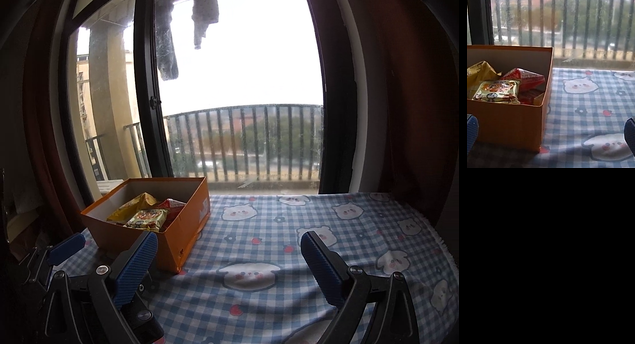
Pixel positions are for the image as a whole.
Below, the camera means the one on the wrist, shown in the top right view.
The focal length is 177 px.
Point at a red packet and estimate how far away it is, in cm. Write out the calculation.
Position in the image: (524, 78)
Edges: (504, 75), (538, 85)
Apparent size = √((538 − 504)² + (85 − 75)²) = 35 px
Real size ≈ 7.6 cm
Distance = focal length × real size ÷ apparent size = 177 × 7.6 ÷ 35 = 38.4 cm
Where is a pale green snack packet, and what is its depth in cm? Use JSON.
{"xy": [496, 91], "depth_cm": 31.2}
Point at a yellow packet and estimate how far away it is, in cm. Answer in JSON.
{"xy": [469, 79], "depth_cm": 35.4}
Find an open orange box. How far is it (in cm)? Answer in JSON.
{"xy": [492, 124], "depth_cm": 26.9}
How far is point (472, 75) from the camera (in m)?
0.357
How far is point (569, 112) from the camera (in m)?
0.398
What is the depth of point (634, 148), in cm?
9.1
